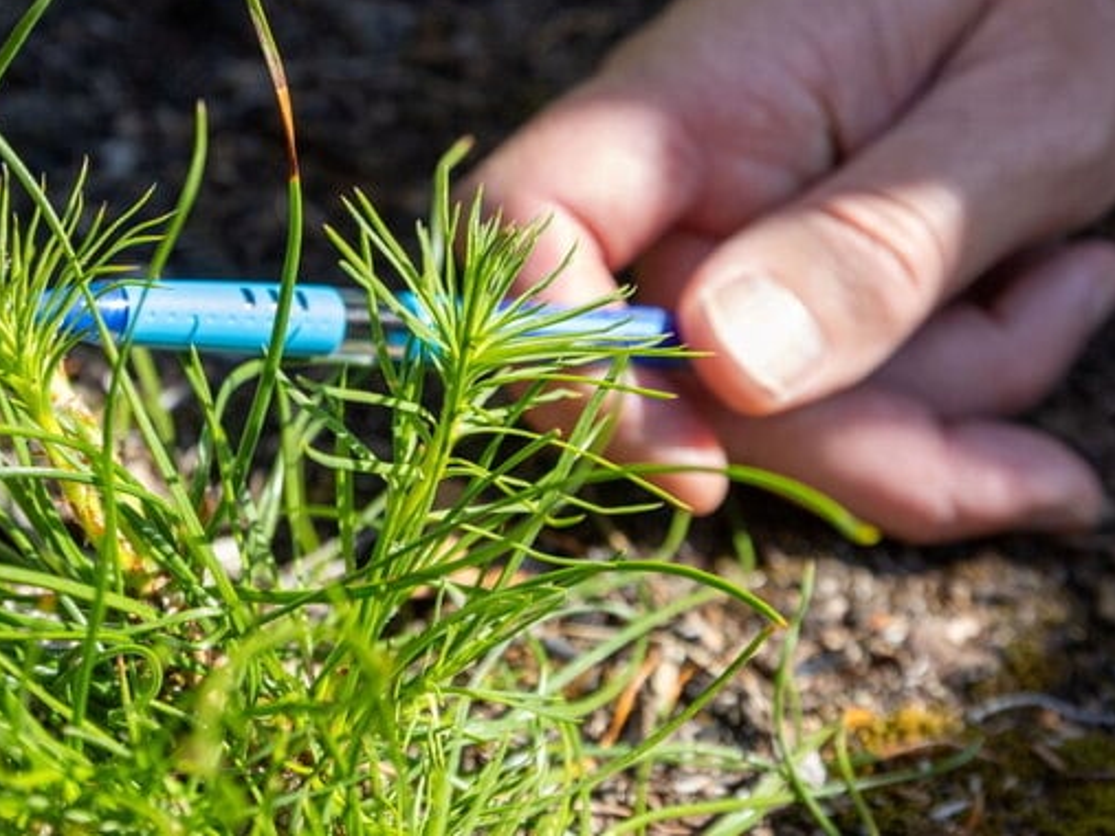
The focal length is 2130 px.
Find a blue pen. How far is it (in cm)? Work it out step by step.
Position in the image: (304, 324)
Endpoints: (49, 311), (674, 333)
Size in the image = √((674 - 49)² + (333 - 311)²) = 625 px
True size ≈ 9.8 cm
Distance from the camera = focal length · true size / size in the image = 2130 · 9.8 / 625 = 33.4 cm
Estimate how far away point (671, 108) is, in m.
0.458
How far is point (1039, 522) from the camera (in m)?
0.423
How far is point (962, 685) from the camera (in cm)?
38.7
